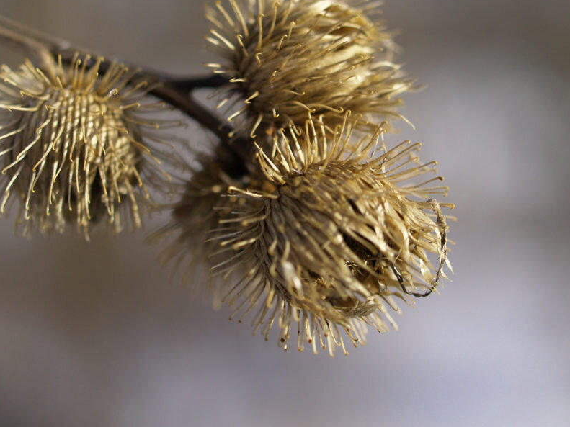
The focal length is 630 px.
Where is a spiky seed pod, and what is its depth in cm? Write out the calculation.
Pixel: (333, 236)
Endpoints: (228, 302), (432, 172)
Size in the image = sqrt((432 - 228)^2 + (302 - 172)^2) = 242 px
Physical size ≈ 2.6 cm
Distance = focal length * physical size / size in the image = 630 * 2.6 / 242 = 6.8 cm
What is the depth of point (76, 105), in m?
0.071
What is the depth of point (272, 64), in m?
0.074
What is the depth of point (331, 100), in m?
0.073
